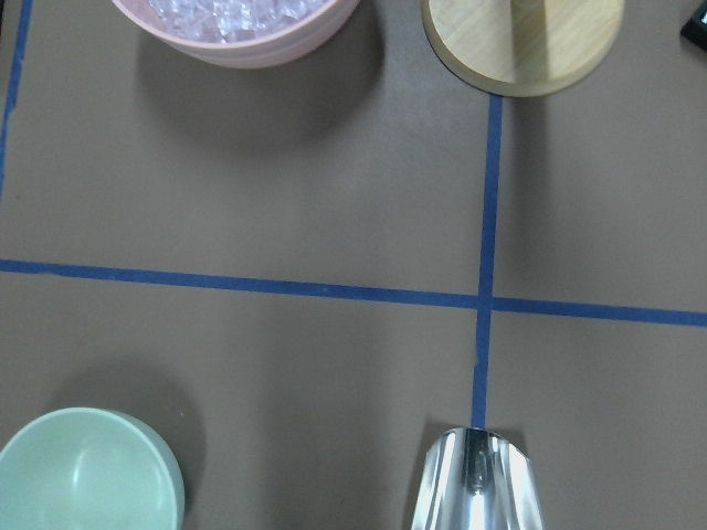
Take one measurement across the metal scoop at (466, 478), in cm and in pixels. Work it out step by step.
Actual size: about 7.6 cm
Edges: (422, 478), (534, 478)
Apparent size = 534 - 422 = 112 px
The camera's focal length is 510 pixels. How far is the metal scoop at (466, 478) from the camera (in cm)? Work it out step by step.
Depth = focal length * actual size / apparent size = 510 * 7.6 / 112 = 34.6 cm
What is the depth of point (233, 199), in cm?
40.6
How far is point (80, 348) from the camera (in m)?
0.406
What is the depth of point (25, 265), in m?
0.417
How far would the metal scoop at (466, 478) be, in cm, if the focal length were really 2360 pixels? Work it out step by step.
Depth = focal length * actual size / apparent size = 2360 * 7.6 / 112 = 160.1 cm
